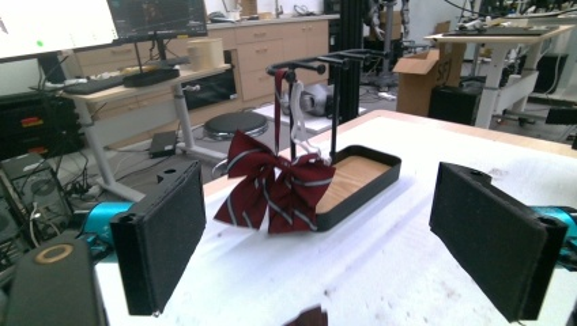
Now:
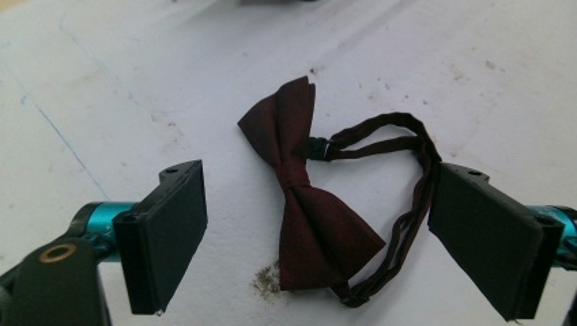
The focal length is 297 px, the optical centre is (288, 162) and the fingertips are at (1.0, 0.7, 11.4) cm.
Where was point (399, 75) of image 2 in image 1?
[399, 294]
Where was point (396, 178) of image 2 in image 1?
out of view
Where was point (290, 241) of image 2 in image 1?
out of view
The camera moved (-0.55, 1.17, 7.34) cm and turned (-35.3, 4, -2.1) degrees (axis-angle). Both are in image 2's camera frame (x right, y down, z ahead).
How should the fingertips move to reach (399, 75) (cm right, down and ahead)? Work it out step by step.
In image 1: (399, 294)
Lens distortion: small
With the camera's turn undone = (399, 294) rotated by (35.3, -4, 2.1) degrees = (367, 105)
Shift in x = 367 - 399 = -32 px
Pixels from centre = 367 - 288 = 79 px
Depth = (focal length * move right - pixels from centre * move ahead) / shift = (297 * (-0.55) - 79 * 7.34) / (-32) = (-163.35 - 579.86) / (-32) = -743.21 / (-32) = 23.2 cm
Right of the camera = (x - centre x) * depth / focal length = (399 - 288) * 23.2 / 297 = 8.7 cm
Down from the camera = (y - centre y) * depth / focal length = (75 - 162) * 23.2 / 297 = -6.8 cm
From the fingertips = (right, down, depth) - fingertips = (8.7, -6.8, 23.2) - (1.0, 0.7, 11.4) = (7.7, -7.5, 11.8) cm
If I closed now, would that point be between the fingertips? no
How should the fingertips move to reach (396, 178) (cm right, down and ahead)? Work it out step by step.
In image 1: out of view, so can't triangulate
Depth by eye: about 19.3 cm
Right of the camera = (x - centre x) * depth / focal length = (396 - 288) * 19.3 / 297 = 7.0 cm
Down from the camera = (y - centre y) * depth / focal length = (178 - 162) * 19.3 / 297 = 1.0 cm
From the fingertips = (right, down, depth) - fingertips = (7.0, 1.0, 19.3) - (1.0, 0.7, 11.4) = (6.0, 0.3, 7.9) cm
If I closed now, would that point be between the fingertips? no
